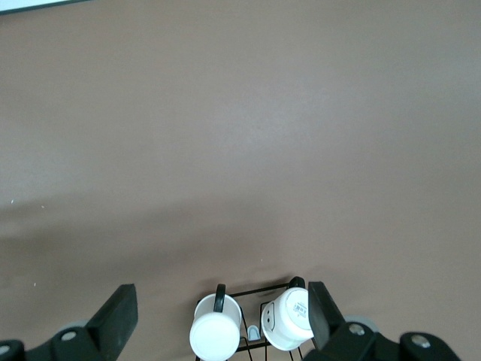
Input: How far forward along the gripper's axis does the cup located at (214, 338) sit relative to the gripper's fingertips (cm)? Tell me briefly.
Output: Roughly 31.4 cm ahead of the tips.
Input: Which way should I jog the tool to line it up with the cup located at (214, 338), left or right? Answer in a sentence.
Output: The answer is left.
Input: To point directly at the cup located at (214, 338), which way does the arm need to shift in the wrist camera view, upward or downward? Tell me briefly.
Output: Down, toward the cup located at (214, 338).
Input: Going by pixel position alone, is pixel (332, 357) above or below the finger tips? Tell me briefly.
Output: In the frame, pixel (332, 357) is below the finger tips.
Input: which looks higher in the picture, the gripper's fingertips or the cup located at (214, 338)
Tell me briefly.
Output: In the picture, the gripper's fingertips appear higher than the cup located at (214, 338).
